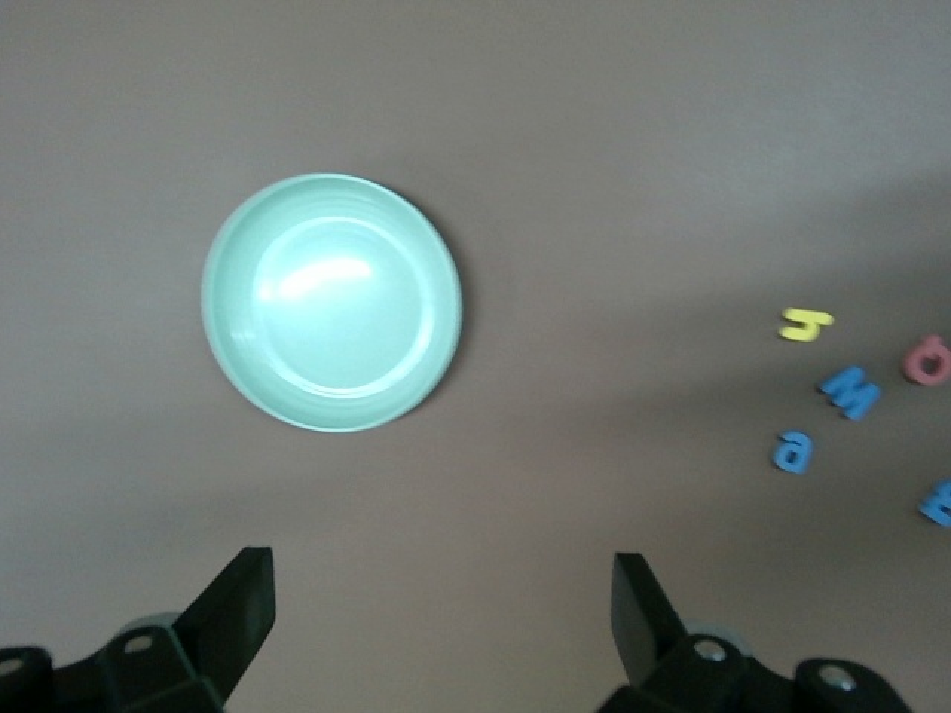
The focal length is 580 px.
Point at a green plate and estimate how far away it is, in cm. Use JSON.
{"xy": [332, 296], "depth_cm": 46.3}
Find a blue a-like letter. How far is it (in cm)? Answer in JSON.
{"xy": [847, 389], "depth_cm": 45.6}
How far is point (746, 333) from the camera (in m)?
0.460
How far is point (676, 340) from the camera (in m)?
0.463
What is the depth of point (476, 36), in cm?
43.4
